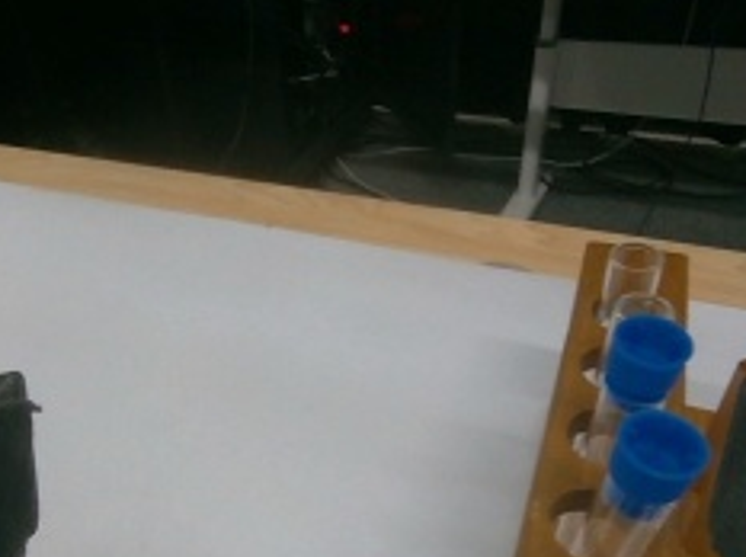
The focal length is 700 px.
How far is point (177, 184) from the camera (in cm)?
57.4
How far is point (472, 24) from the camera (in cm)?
185.1
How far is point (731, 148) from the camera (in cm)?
187.1
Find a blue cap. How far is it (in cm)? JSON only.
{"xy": [661, 452], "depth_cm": 13.7}
